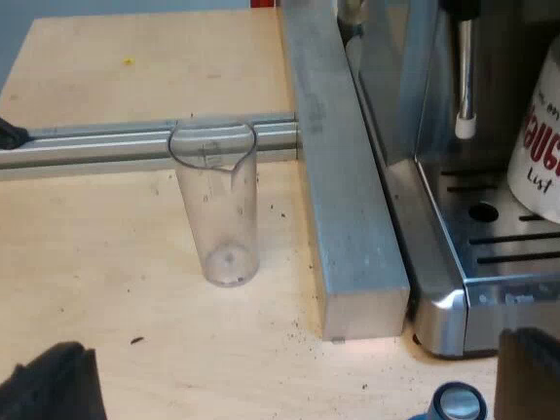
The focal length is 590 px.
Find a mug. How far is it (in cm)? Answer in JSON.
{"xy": [553, 136], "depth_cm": 33.5}
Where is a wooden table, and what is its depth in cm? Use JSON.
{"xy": [110, 283], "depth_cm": 41.3}
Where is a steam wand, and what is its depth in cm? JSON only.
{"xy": [464, 68], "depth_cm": 35.9}
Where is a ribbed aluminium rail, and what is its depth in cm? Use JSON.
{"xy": [91, 146], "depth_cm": 48.1}
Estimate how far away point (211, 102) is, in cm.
55.7
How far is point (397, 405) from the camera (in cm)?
34.8
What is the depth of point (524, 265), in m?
0.348
